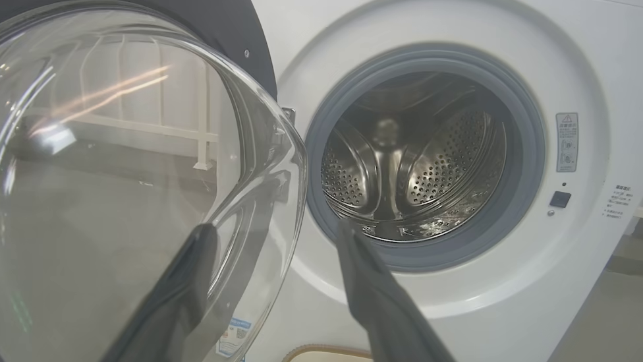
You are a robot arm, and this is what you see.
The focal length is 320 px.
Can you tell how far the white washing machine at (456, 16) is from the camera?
0.394 metres.
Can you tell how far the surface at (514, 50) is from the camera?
0.406 metres.
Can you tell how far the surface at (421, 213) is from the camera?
0.531 metres.
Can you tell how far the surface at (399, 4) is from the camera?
0.390 metres.
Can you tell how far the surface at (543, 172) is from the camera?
0.465 metres.
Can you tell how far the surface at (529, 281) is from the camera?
0.514 metres.
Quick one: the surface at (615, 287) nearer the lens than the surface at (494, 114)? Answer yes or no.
No.
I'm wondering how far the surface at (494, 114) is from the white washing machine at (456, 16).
0.136 metres.
